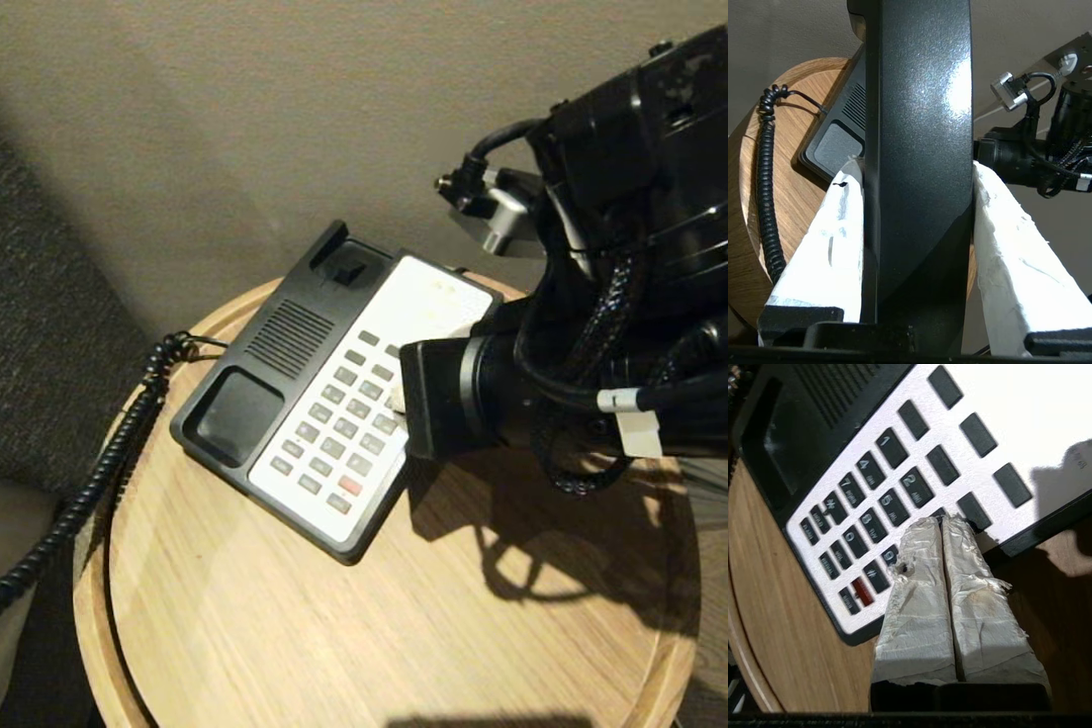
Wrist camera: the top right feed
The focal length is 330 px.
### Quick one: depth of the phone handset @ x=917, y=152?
0.100 m

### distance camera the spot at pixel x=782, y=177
0.357 m

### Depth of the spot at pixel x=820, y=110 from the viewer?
0.401 m

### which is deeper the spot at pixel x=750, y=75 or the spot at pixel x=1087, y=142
The spot at pixel x=750, y=75

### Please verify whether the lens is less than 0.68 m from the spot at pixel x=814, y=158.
Yes

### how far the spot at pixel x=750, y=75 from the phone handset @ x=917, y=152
0.637 m

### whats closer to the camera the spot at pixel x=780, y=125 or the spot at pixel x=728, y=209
The spot at pixel x=728, y=209

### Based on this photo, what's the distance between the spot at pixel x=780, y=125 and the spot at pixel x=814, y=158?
0.060 m

